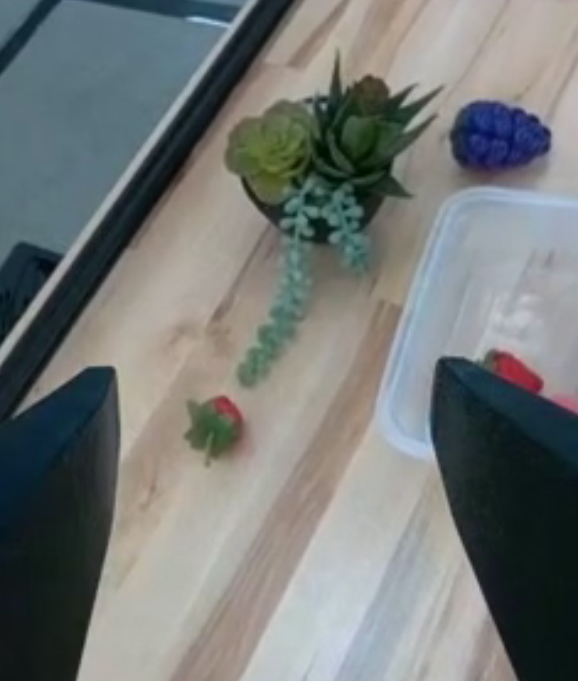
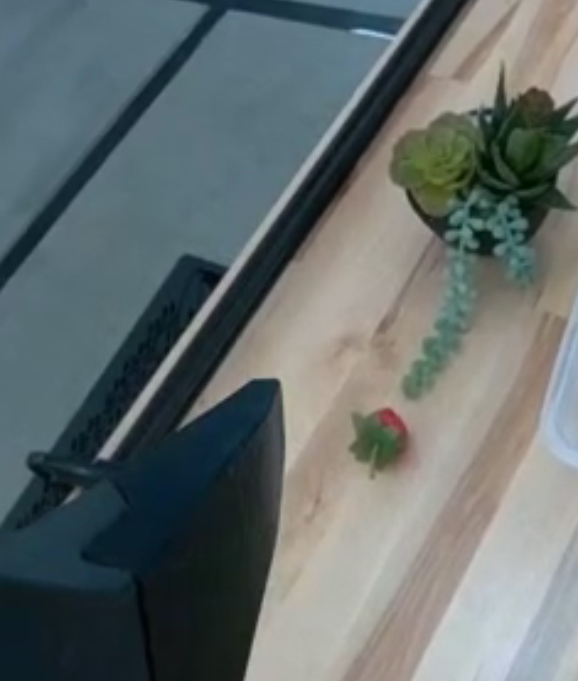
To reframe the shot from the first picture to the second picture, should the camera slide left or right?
Left.
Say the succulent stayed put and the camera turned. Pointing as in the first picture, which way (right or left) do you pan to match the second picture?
Left.
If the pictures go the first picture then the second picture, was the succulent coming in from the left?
Yes.
